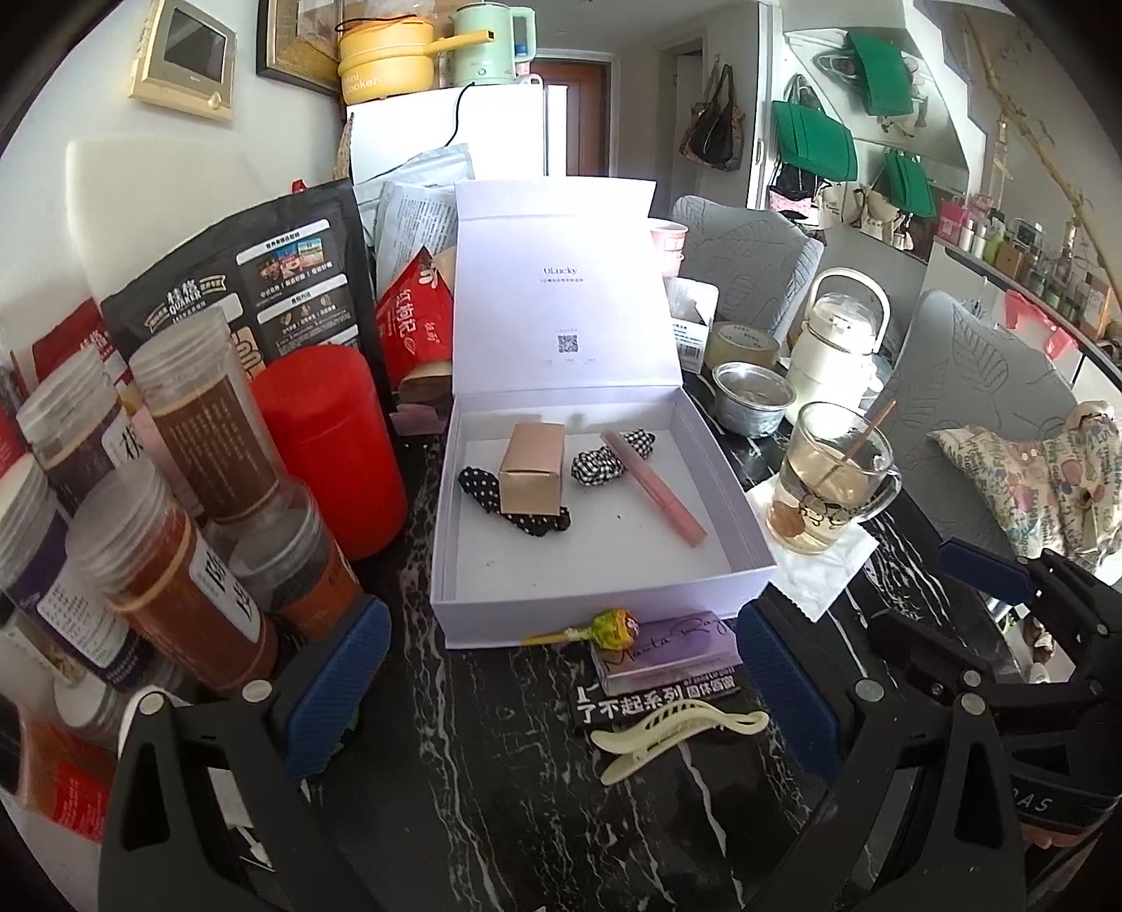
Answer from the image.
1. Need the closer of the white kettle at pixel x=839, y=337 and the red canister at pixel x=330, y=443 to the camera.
red canister
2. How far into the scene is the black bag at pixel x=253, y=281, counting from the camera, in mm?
249
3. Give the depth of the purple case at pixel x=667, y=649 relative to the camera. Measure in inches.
9.4
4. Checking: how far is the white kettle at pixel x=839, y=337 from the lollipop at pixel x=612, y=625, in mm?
362
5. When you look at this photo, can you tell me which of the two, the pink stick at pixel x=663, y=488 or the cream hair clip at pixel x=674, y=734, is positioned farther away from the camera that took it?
pink stick
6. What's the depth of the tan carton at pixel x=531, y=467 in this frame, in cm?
30.9
